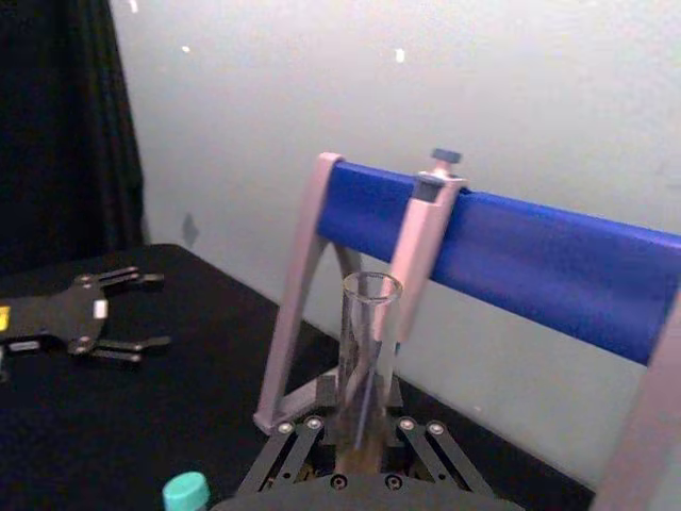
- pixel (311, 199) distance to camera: 0.37 metres
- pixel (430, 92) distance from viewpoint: 0.40 metres
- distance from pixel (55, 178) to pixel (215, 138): 0.43 metres
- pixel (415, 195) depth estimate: 0.27 metres
